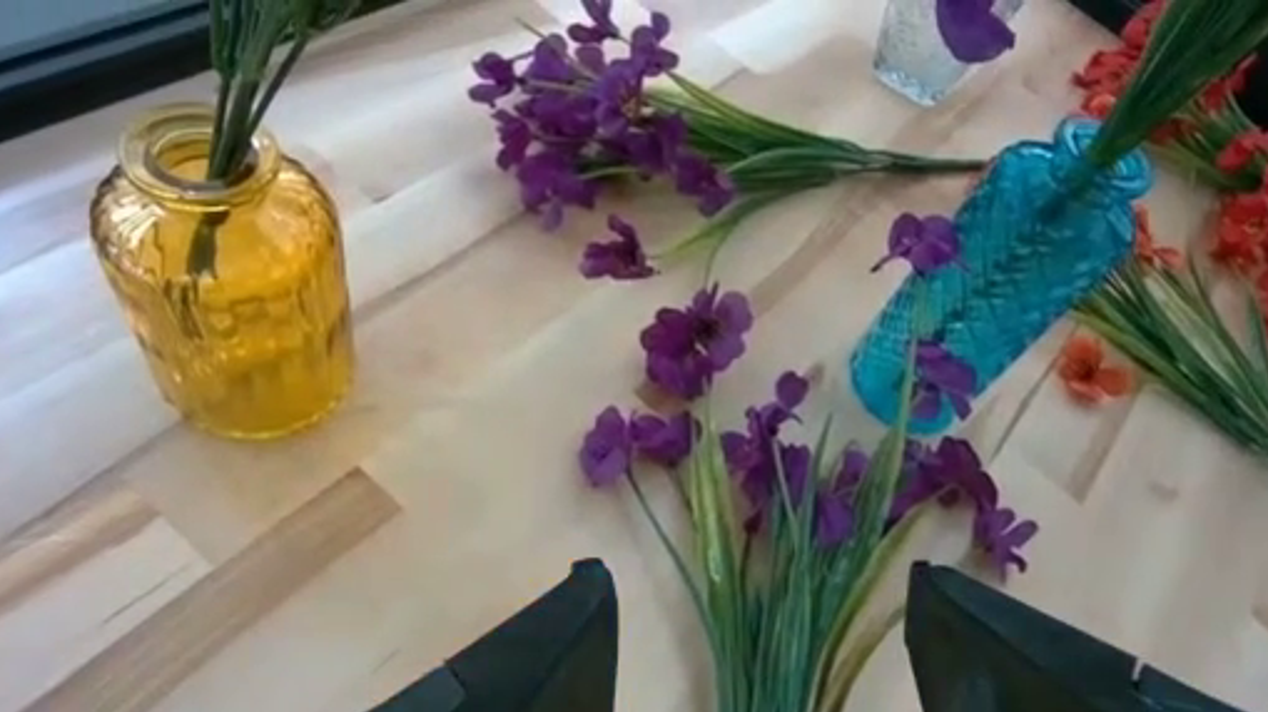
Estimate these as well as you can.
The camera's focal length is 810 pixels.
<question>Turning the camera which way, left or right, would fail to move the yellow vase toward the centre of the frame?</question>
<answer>Right.</answer>
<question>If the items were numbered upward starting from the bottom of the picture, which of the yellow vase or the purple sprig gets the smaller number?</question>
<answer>The purple sprig.</answer>
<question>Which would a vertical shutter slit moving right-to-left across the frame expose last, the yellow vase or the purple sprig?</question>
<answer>The yellow vase.</answer>
